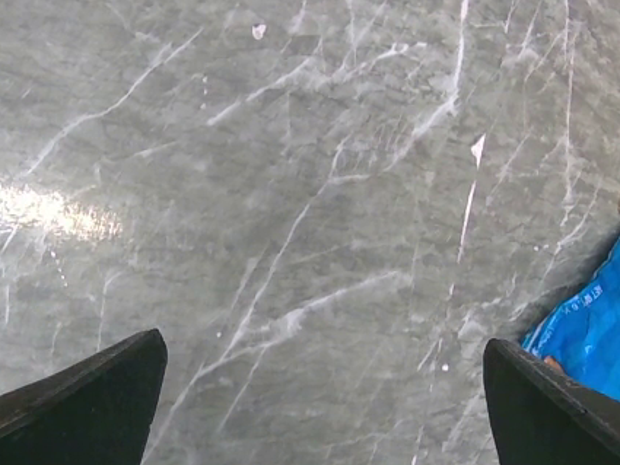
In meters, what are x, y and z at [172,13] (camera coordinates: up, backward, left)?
(0.128, -0.350, 0.080)

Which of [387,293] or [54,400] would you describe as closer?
[54,400]

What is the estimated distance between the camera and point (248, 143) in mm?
360

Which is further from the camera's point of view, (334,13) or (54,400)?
(334,13)

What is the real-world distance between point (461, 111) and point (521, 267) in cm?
12.6

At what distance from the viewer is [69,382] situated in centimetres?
10.7

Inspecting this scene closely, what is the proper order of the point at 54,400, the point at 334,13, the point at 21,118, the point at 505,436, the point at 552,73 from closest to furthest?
1. the point at 54,400
2. the point at 505,436
3. the point at 21,118
4. the point at 334,13
5. the point at 552,73

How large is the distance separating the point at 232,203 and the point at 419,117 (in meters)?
0.148

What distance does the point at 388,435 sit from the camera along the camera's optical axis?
37.9cm

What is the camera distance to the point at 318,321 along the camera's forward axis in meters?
0.368

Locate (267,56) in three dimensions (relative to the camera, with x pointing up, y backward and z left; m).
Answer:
(0.110, -0.369, 0.026)

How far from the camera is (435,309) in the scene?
1.311ft

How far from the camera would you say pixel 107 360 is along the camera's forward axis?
0.121m

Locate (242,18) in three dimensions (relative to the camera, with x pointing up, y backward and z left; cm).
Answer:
(13.1, -36.5, 4.1)

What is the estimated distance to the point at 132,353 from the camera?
129mm

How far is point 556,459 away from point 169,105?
0.303 metres

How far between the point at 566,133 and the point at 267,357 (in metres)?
0.299

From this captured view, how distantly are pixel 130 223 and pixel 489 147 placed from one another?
261mm

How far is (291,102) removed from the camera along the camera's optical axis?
37.2 centimetres

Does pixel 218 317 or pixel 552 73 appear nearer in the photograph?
pixel 218 317

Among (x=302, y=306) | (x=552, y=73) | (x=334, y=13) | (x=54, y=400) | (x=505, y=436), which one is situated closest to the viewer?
(x=54, y=400)

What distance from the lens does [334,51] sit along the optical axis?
386 millimetres

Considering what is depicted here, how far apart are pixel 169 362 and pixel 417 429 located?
6.99 inches
